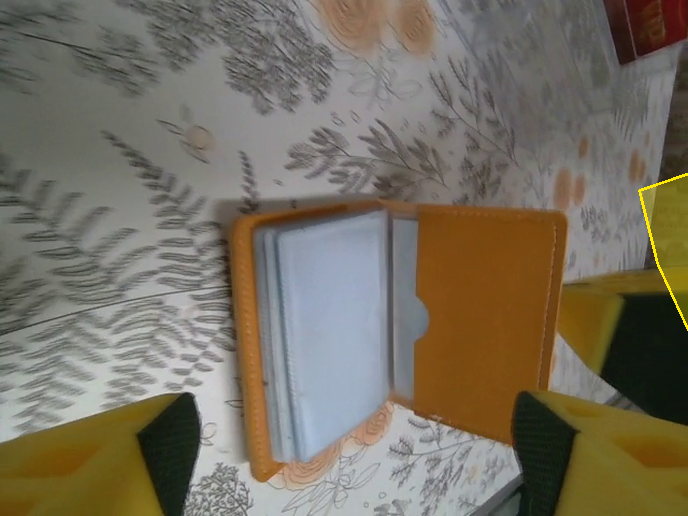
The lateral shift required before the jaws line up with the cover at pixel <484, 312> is 5.4 cm to the right.
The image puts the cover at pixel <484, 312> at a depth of 17.1 cm.
